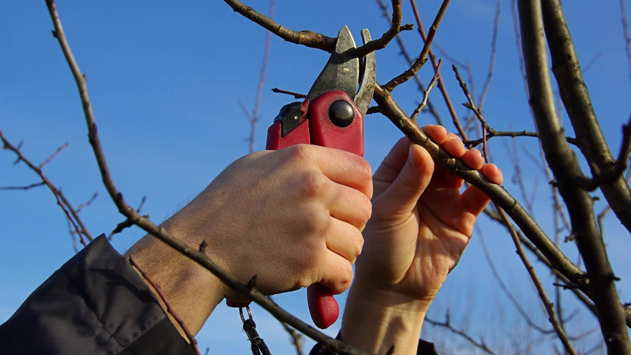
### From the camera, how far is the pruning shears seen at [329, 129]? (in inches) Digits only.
20.0

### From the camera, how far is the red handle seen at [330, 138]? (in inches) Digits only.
20.0

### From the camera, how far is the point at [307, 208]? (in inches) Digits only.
17.2

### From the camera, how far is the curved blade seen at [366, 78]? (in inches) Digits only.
20.7

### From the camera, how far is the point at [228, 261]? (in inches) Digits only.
16.8

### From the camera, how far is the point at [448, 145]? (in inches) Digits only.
20.6

